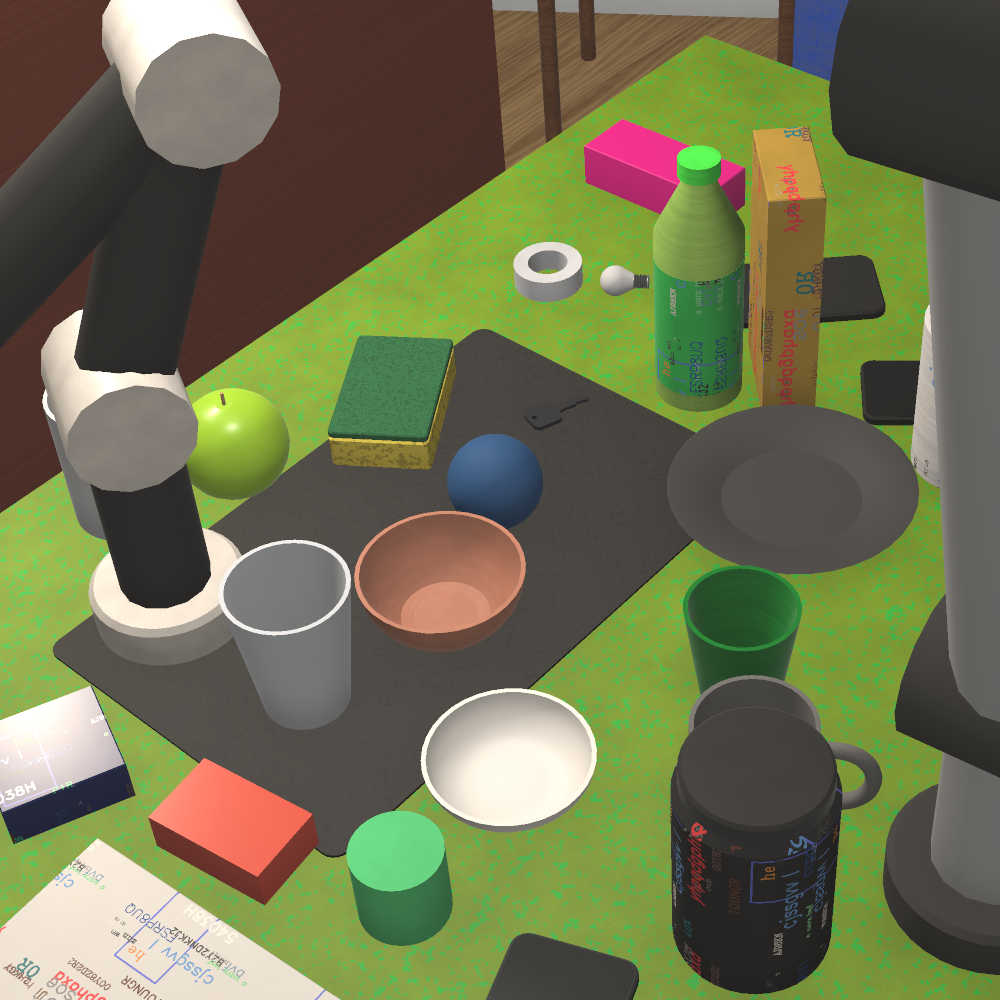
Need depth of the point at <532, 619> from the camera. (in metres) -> Depth: 1.29 m.
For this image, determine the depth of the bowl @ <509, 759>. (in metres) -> Estimated at 1.20 m.
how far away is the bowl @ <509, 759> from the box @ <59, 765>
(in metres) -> Close to 0.28 m.
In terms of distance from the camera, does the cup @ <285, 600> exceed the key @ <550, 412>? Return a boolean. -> False
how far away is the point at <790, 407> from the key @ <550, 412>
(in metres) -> The distance is about 0.18 m.
